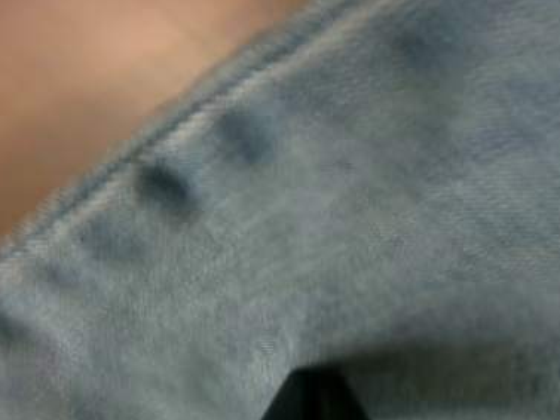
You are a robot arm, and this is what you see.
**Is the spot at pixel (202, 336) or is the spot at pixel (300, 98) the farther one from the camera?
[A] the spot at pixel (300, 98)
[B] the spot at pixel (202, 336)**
B

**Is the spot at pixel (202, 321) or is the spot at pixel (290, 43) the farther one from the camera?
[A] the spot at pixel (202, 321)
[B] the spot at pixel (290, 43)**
A

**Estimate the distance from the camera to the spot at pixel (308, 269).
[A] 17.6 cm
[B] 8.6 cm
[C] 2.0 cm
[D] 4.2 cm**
B

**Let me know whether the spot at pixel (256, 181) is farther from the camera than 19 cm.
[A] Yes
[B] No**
B

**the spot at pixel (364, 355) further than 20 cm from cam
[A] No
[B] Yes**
A

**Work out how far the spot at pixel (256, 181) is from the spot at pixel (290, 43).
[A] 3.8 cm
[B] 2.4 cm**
B

